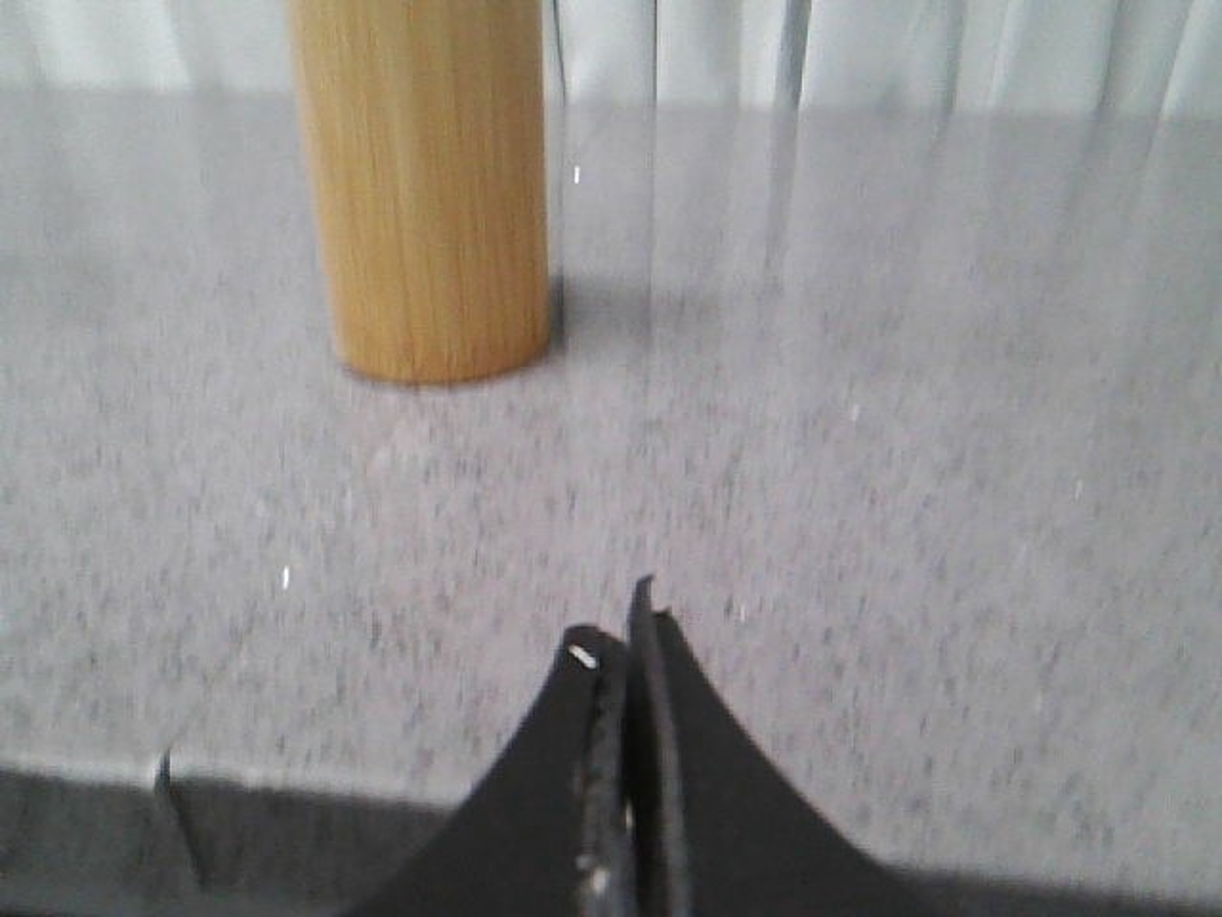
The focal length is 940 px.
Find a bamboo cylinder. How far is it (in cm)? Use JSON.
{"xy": [417, 90], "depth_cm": 27.6}
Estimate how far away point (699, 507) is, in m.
0.26
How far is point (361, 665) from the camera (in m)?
0.21
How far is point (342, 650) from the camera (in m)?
0.22
